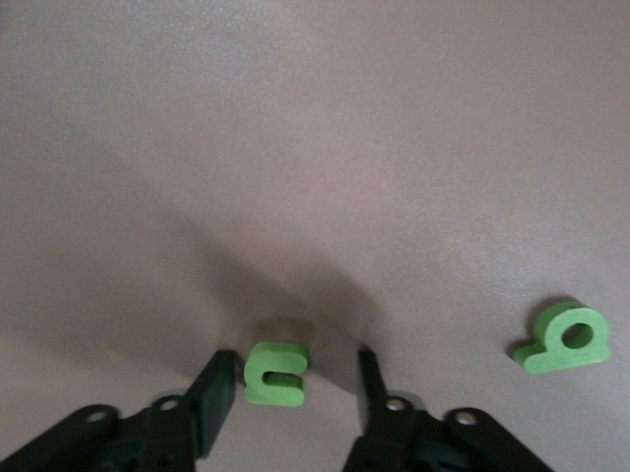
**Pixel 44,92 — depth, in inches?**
5.2 in, roughly.

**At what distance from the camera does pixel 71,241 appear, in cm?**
It's 14.2 cm away.

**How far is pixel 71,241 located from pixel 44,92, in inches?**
2.1 in or so.

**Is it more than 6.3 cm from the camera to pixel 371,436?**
yes

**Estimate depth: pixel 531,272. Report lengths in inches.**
Depth: 5.7 in.

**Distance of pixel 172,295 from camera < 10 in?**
yes

